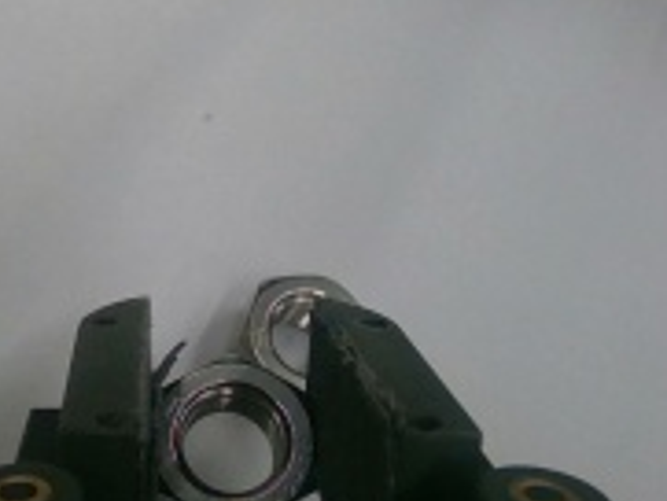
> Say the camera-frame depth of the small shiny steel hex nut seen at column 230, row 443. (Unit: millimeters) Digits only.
110
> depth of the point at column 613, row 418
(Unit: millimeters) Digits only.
159
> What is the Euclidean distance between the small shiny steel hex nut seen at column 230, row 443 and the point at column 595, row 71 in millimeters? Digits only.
138
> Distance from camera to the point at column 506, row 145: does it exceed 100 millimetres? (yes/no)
Yes
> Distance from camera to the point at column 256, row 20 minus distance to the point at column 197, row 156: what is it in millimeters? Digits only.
23
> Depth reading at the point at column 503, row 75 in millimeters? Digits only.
194
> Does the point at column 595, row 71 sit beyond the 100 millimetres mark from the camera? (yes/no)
Yes
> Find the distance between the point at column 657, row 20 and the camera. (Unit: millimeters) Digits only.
224
